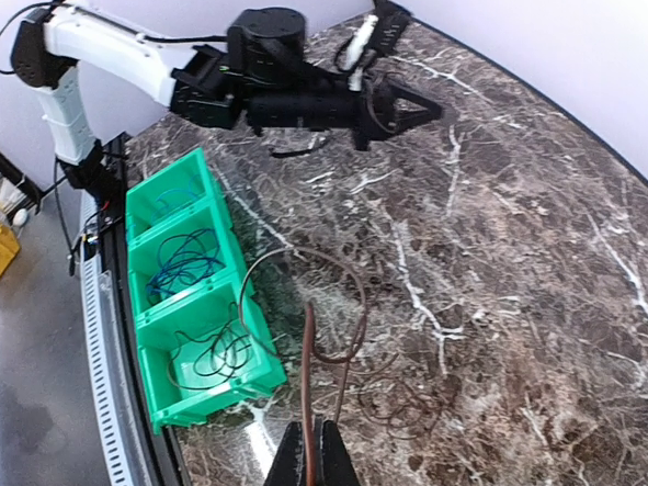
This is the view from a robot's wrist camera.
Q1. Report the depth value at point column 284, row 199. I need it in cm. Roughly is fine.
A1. 54cm.

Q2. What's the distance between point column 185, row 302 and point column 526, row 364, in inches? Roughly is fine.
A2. 15in.

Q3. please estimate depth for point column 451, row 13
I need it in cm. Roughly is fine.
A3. 63cm.

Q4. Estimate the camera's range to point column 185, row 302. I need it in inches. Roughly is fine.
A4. 15in.

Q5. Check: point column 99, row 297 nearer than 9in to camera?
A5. No.

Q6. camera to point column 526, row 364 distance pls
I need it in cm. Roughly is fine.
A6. 34cm.

